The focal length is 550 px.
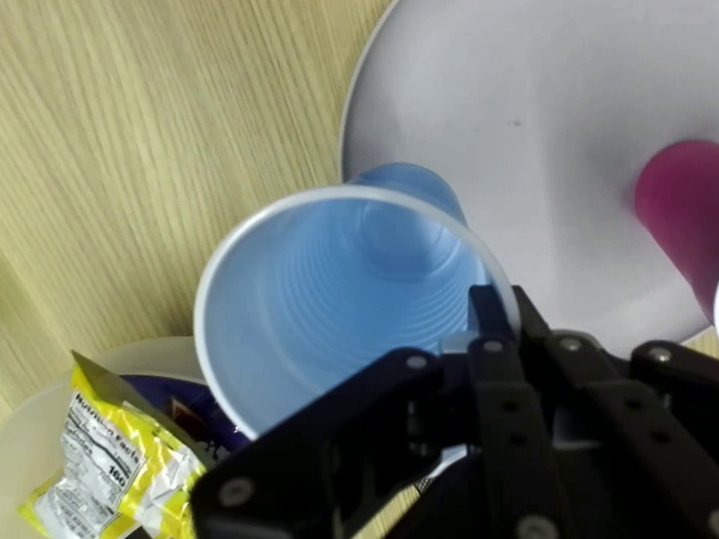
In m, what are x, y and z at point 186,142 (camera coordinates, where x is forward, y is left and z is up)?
(0.313, 0.096, 0.071)

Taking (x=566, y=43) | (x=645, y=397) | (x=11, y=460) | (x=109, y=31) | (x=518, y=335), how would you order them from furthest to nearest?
1. (x=11, y=460)
2. (x=109, y=31)
3. (x=566, y=43)
4. (x=518, y=335)
5. (x=645, y=397)

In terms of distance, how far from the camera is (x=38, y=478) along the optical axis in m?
0.342

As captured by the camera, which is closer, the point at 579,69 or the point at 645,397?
the point at 645,397

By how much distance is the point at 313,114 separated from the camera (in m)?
0.300

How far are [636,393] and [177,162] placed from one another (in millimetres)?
283

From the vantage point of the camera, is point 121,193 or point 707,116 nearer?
point 707,116

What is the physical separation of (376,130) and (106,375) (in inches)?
7.05

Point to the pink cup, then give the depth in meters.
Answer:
(705, 210), 0.219 meters

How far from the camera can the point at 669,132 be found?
284mm

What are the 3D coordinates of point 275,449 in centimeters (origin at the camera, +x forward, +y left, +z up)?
(9.5, 1.4, -3.1)

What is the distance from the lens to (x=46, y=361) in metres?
0.384

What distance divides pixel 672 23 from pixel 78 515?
15.49 inches

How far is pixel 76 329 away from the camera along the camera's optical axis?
0.372 m

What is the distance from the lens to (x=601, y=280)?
1.062 feet

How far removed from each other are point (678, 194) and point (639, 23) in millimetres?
90

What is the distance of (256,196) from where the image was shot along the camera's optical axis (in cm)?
32.3

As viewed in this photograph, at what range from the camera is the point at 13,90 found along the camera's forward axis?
308 mm
